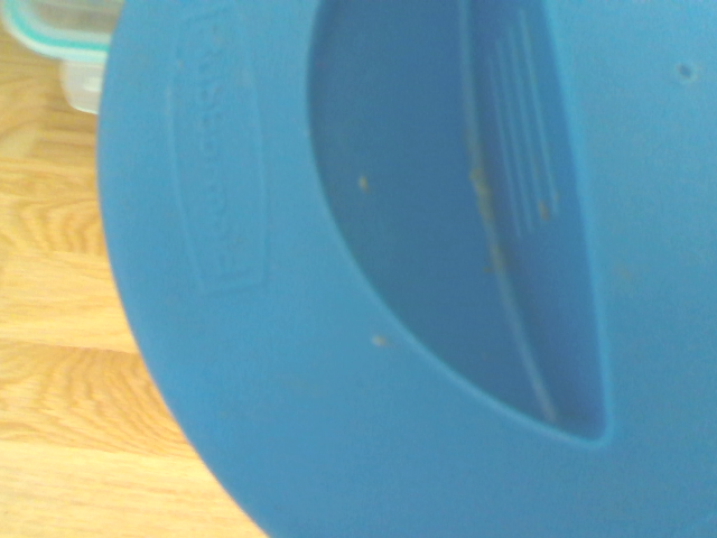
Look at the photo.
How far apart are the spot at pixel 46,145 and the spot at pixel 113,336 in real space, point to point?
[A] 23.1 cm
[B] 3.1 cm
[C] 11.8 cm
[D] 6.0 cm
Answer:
[C] 11.8 cm
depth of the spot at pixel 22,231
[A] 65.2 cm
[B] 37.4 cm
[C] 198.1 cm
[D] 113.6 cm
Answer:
[B] 37.4 cm
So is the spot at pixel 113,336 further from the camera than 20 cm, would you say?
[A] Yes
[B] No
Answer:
[A] Yes
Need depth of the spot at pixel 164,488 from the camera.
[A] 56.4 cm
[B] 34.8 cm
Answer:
[B] 34.8 cm
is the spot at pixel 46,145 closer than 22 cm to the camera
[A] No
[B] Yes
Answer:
[A] No
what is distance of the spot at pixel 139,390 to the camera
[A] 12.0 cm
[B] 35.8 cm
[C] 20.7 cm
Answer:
[B] 35.8 cm
